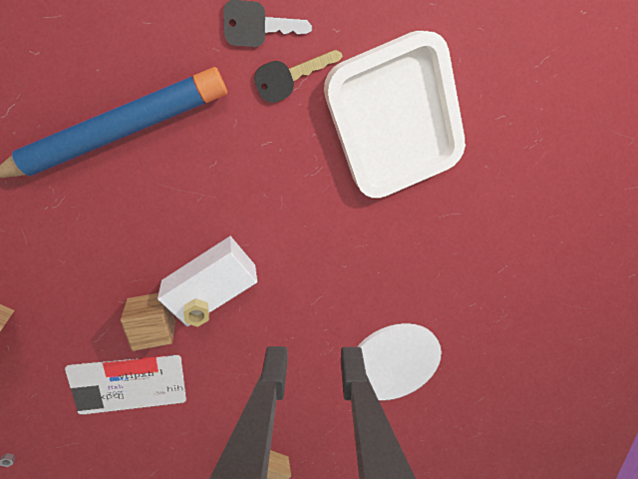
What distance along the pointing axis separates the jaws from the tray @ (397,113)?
Approximately 162mm.

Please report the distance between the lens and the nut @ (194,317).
Approximately 297mm.

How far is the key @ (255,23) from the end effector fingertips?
Approximately 191mm.

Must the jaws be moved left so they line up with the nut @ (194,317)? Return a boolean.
True

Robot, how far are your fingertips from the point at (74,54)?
Approximately 212mm.

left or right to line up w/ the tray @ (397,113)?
Right.

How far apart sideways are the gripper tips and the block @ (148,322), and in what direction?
Left 116mm.

